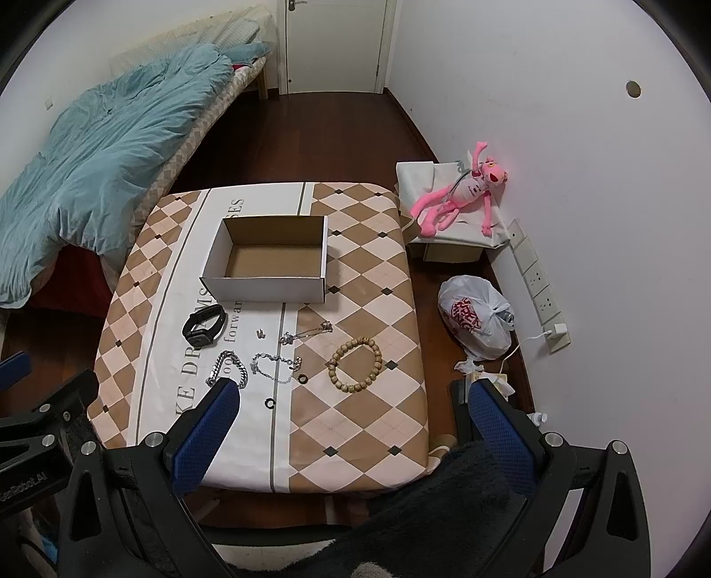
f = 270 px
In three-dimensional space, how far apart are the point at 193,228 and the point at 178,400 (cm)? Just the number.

34.0

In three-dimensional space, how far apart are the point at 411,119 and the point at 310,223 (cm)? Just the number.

165.7

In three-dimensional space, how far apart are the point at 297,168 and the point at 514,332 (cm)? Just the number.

126.2

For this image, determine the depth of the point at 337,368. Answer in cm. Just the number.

37.5

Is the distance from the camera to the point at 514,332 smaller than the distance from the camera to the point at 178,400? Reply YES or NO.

NO

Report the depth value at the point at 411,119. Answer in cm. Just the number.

155.1

